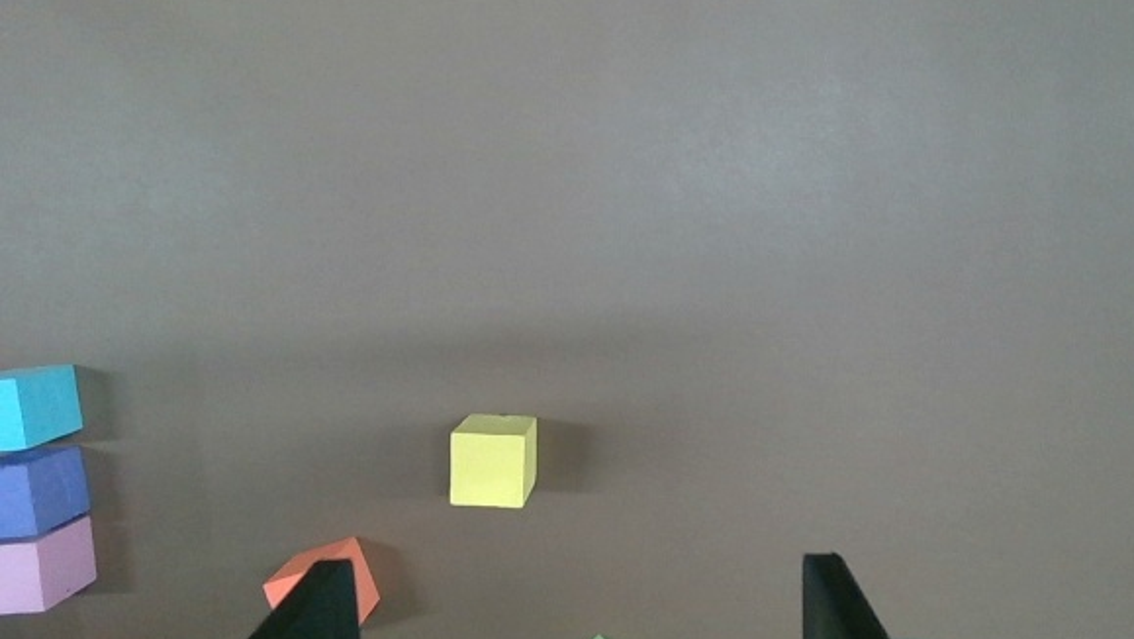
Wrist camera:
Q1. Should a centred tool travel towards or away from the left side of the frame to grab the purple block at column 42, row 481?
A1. towards

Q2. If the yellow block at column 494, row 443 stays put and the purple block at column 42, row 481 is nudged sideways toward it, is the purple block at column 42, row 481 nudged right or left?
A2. right

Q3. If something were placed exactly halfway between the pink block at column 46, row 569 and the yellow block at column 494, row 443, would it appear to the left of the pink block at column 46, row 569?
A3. no

